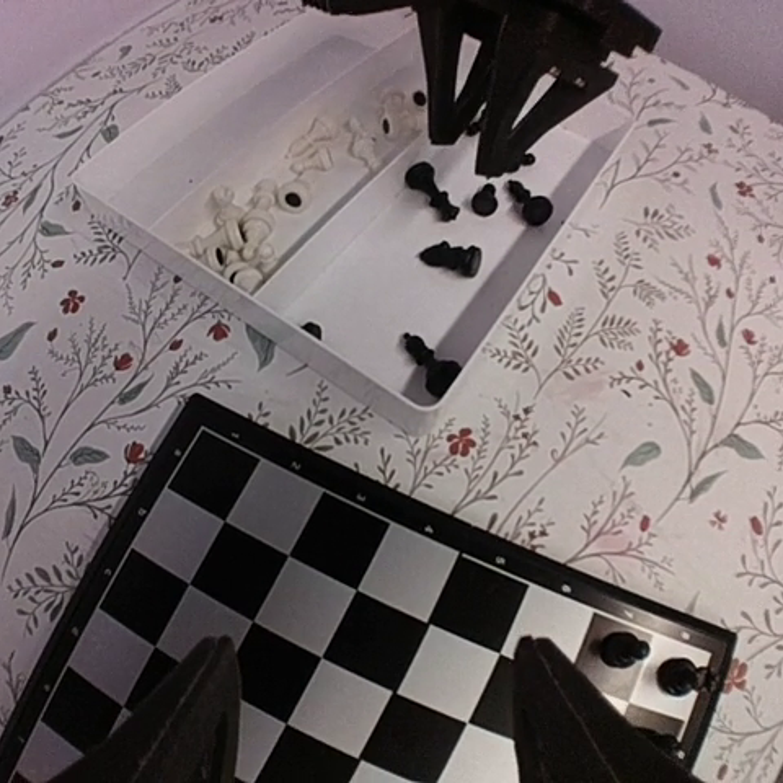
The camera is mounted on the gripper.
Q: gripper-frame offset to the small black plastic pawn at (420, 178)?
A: Move 3 cm to the right, 6 cm up and 28 cm forward.
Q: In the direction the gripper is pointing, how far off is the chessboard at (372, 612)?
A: Estimated 9 cm.
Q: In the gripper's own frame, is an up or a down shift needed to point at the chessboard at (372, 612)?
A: To aim directly at the chessboard at (372, 612), the end effector must shift, in its own frame, down.
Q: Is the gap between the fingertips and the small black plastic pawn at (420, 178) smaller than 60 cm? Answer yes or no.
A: yes
